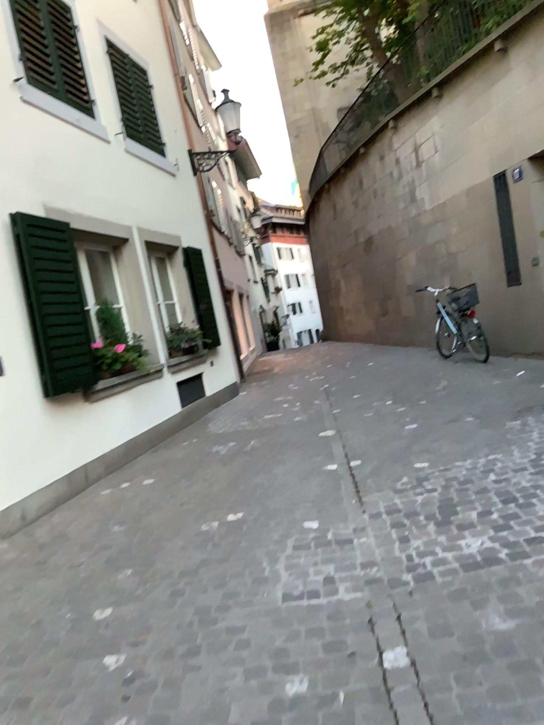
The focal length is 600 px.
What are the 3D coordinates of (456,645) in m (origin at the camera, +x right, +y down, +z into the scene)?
(0.67, 1.06, 2.19)

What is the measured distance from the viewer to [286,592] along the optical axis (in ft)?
9.34

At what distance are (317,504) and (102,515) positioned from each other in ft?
5.21

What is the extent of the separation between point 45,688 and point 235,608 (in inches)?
32.8

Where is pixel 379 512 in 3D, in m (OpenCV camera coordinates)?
(0.66, 0.95, 3.64)

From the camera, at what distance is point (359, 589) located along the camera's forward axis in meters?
2.76

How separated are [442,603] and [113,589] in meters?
1.67

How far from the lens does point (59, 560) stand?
3.66 metres

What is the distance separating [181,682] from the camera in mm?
2242

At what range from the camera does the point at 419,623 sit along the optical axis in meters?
2.39

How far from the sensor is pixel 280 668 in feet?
7.36

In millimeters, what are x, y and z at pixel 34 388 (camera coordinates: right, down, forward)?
(-1896, 268, 4832)

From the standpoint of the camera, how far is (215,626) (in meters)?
2.62

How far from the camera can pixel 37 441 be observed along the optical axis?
474 centimetres

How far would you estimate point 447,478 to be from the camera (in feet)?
12.9
